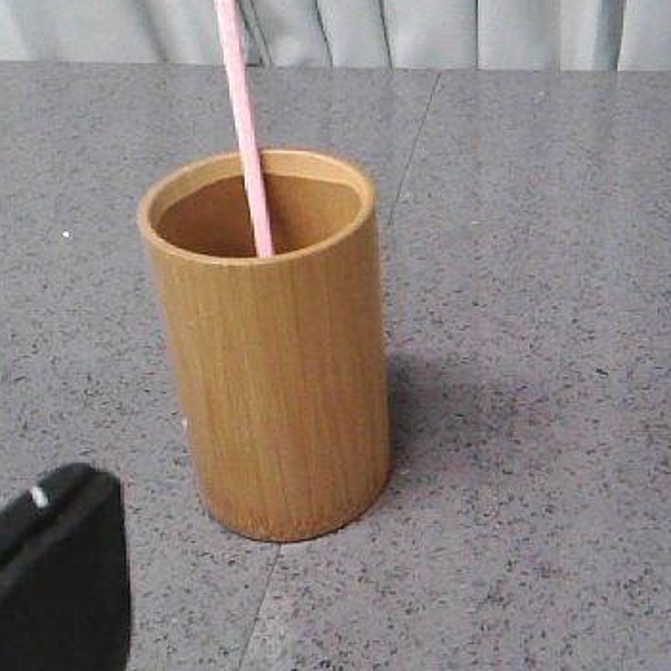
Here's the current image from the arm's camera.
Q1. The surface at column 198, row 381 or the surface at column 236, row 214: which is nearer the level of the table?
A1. surface at column 198, row 381

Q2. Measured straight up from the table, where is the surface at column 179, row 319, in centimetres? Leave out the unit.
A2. 10.3

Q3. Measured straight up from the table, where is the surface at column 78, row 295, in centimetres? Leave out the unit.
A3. 0.0

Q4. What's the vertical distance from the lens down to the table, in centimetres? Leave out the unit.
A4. 29.2

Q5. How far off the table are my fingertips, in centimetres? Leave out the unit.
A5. 20.0

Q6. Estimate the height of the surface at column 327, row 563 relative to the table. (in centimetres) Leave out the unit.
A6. 0.0

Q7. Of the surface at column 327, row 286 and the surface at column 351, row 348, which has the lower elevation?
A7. surface at column 351, row 348

